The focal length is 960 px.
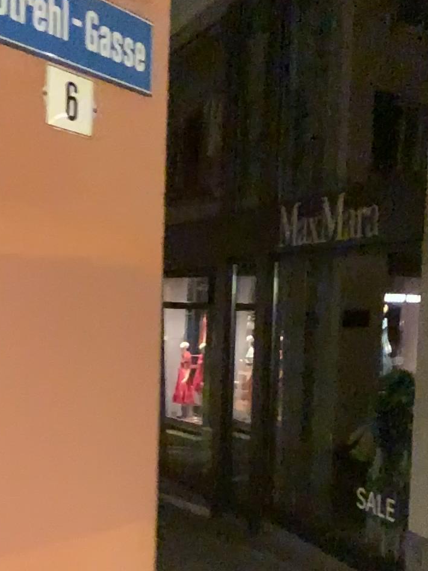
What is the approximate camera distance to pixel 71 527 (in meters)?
2.65

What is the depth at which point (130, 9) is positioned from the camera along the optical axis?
9.10 feet

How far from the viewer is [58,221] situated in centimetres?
257

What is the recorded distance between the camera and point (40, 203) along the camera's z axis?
250 centimetres

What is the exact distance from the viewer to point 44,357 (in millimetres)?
2541

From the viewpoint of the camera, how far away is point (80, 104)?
2646 mm

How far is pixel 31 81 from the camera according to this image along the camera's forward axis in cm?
244

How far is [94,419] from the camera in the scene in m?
2.75

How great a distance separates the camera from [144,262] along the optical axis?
2.96m
